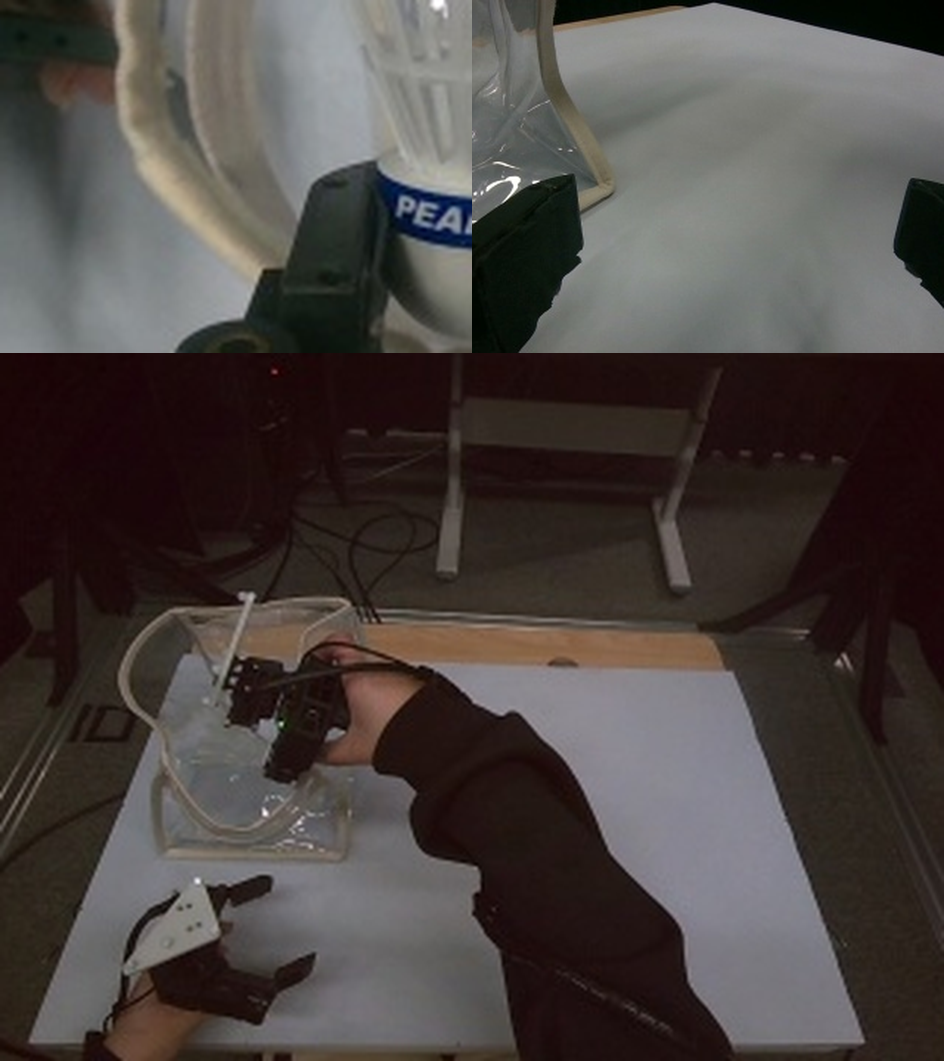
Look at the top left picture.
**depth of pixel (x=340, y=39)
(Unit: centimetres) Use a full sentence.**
In this image, the depth of pixel (x=340, y=39) is roughly 30.7cm.

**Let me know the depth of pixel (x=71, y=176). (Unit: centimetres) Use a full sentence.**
Relative to the camera, pixel (x=71, y=176) sits at a depth of 32.0cm.

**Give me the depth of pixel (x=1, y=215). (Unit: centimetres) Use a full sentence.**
The distance between the camera and pixel (x=1, y=215) comes out to 32.3cm.

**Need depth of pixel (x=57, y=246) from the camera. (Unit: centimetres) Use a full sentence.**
In this image, the depth of pixel (x=57, y=246) is roughly 31.7cm.

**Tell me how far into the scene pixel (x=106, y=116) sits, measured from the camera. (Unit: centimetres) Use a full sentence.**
The range from the camera to pixel (x=106, y=116) is 32.0cm.

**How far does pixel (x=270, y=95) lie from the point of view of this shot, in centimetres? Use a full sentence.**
The camera is separated from pixel (x=270, y=95) by 31.0cm.

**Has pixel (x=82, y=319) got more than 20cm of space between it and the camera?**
yes

